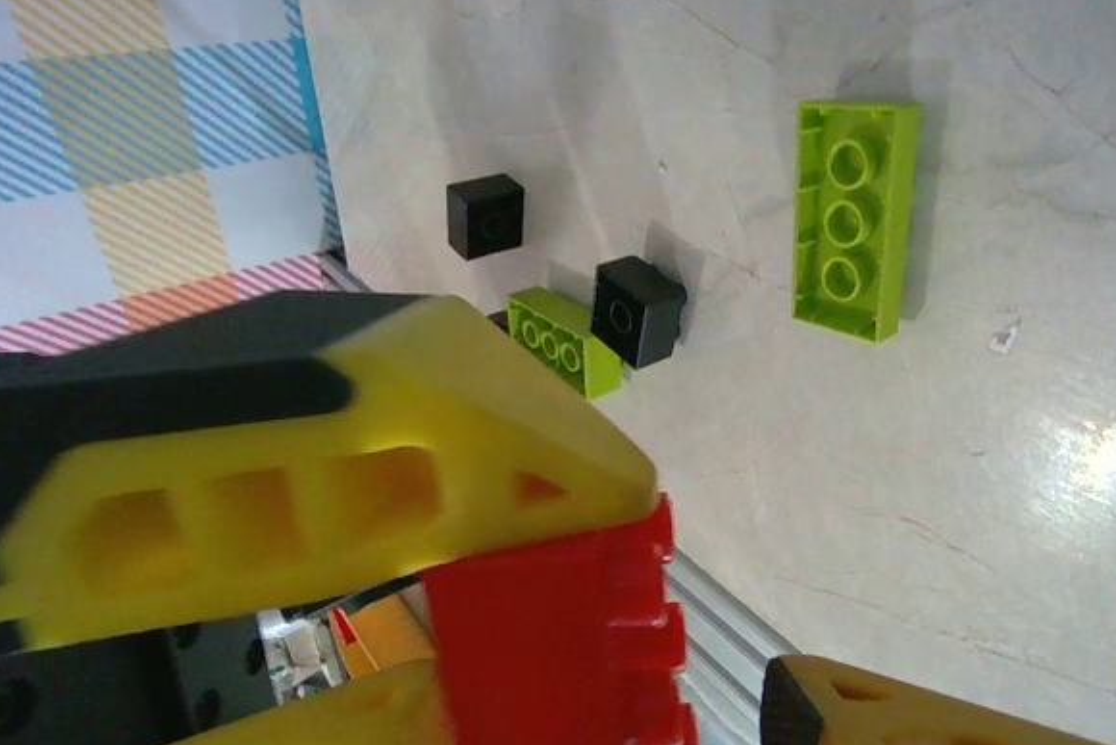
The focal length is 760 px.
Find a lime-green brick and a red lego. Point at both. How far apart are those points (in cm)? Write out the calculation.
Lime-green brick: at (859, 145), depth ≈ 19.7 cm
Red lego: at (558, 632), depth ≈ 7.9 cm
Offset across the image ≈ 11.8 cm
Depth offset = 19.7 - 7.9 = 11.8 cm
Distance = √(offset across the image² + depth offset²) = √(11.8² + 11.8²) = 16.7 cm
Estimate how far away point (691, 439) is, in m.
0.32
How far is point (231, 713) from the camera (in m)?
0.13
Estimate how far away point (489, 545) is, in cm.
7.9
